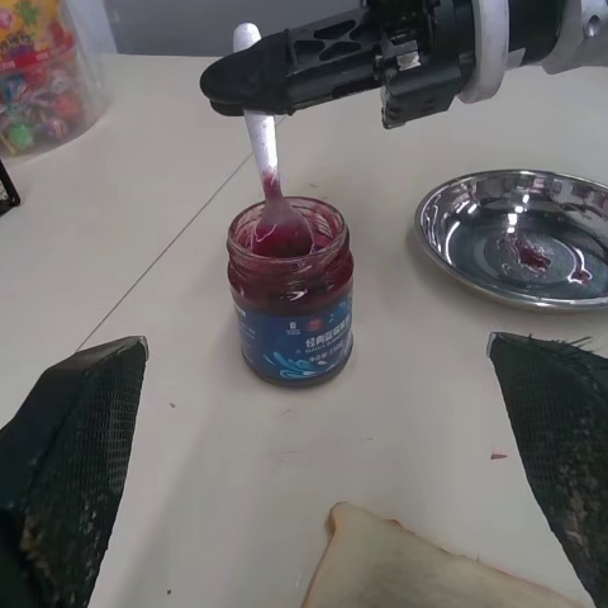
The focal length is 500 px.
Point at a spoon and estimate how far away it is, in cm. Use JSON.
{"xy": [283, 233], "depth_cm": 21.7}
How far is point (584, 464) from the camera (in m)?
0.07
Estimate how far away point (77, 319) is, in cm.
30.3
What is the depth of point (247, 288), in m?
0.21
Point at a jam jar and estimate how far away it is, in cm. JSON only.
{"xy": [291, 300], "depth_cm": 20.7}
